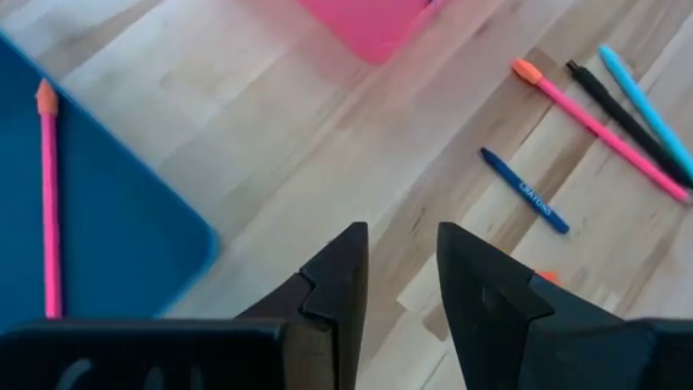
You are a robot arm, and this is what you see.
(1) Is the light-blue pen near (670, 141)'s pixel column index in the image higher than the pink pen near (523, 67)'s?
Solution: yes
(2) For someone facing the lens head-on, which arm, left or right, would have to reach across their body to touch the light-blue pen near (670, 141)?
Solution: right
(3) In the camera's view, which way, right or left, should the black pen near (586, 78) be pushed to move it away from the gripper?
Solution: right
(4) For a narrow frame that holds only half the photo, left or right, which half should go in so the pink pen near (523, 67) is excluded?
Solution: left
